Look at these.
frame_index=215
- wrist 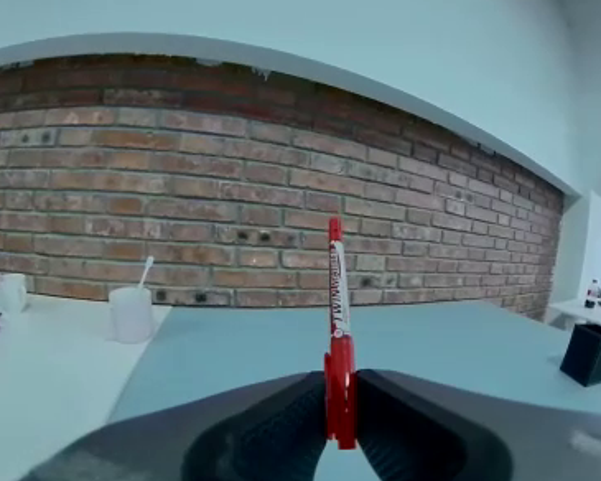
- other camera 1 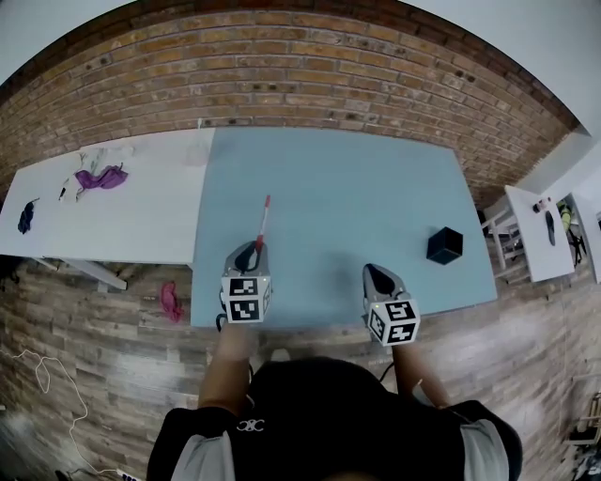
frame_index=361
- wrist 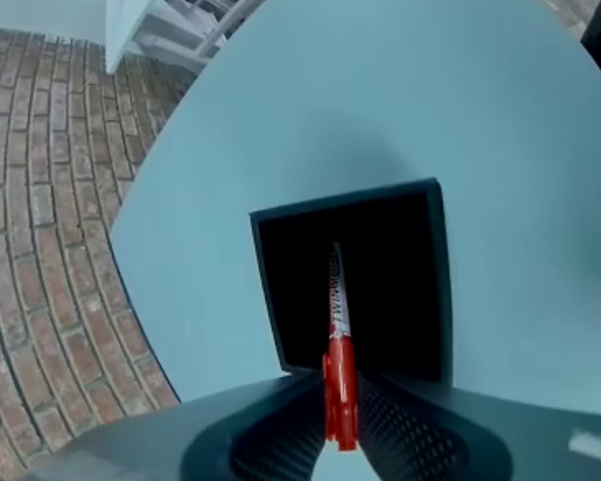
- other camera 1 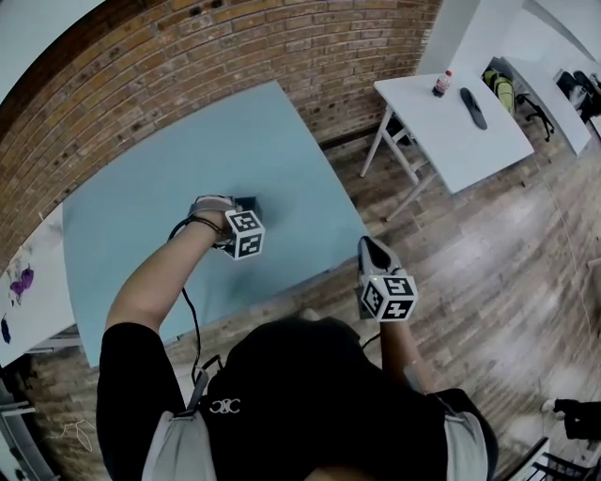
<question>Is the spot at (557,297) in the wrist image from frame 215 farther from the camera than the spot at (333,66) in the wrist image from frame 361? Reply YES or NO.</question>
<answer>YES</answer>
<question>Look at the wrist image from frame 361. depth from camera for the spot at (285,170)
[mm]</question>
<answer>230 mm</answer>
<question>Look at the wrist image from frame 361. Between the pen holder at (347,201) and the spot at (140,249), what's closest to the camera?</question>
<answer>The pen holder at (347,201)</answer>
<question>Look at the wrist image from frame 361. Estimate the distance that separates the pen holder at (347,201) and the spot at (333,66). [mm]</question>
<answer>172 mm</answer>
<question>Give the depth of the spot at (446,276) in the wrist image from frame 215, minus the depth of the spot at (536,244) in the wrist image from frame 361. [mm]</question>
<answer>729 mm</answer>
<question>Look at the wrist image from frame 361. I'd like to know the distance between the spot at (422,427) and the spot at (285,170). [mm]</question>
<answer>217 mm</answer>
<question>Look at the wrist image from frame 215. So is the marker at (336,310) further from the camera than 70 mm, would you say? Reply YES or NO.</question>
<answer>YES</answer>
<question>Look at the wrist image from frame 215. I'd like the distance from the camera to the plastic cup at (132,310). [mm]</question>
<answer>422 mm</answer>
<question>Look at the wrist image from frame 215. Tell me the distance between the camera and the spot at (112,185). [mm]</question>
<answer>569 mm</answer>
